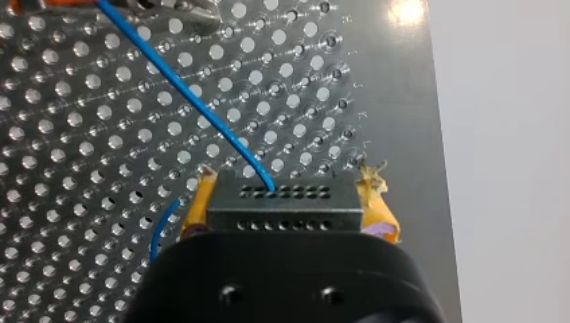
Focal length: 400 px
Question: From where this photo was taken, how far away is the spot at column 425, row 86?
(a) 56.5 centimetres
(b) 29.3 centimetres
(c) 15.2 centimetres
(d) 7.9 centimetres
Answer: (b) 29.3 centimetres

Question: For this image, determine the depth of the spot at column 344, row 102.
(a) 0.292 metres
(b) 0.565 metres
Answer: (a) 0.292 metres

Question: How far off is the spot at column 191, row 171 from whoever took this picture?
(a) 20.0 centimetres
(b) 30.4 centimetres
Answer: (b) 30.4 centimetres

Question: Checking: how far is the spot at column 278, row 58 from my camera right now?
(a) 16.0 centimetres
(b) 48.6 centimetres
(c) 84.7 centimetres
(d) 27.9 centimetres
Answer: (d) 27.9 centimetres

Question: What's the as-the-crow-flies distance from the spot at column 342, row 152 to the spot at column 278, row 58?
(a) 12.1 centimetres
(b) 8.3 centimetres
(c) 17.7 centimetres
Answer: (b) 8.3 centimetres

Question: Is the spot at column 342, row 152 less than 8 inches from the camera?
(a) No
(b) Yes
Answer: (a) No

